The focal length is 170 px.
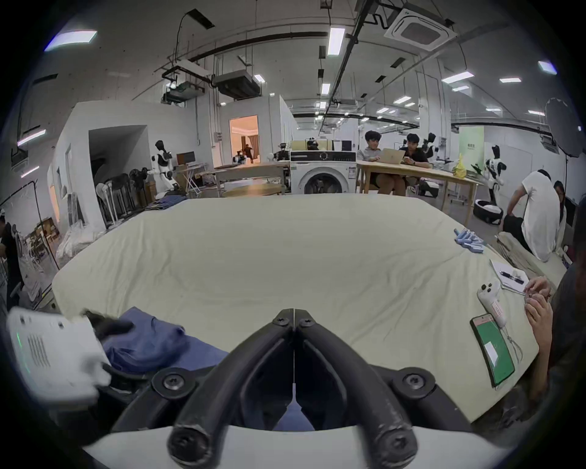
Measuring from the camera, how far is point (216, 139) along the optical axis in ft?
17.43

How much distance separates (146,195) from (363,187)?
197.68 inches

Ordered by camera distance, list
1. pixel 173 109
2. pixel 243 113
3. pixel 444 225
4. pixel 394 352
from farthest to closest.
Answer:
pixel 243 113, pixel 173 109, pixel 444 225, pixel 394 352

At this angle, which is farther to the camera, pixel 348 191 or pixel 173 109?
pixel 173 109

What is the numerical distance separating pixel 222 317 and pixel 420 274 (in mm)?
444

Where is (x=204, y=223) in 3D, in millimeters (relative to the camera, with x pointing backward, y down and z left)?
(-691, -48, 386)

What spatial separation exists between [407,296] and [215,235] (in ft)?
1.97

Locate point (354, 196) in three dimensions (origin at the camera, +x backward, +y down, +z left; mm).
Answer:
(-1012, -238, -380)

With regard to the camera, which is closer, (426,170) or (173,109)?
(426,170)

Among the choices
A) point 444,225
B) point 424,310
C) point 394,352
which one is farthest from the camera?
point 444,225

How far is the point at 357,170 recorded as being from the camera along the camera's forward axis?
1.39 m

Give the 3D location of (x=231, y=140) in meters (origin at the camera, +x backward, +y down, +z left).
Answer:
(-5.591, -3.495, 2.291)

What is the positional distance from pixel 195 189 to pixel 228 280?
16.306 feet

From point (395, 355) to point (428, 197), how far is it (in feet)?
14.62

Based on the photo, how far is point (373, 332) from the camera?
0.23 m

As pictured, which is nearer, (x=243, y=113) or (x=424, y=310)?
(x=424, y=310)

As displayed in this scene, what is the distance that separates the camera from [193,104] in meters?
4.32

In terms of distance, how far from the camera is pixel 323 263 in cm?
41.7

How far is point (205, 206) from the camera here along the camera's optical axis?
0.95 m

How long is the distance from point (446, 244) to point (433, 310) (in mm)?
354

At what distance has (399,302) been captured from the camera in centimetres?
28.2

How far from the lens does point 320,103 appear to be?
615.1cm

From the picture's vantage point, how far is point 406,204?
856 millimetres
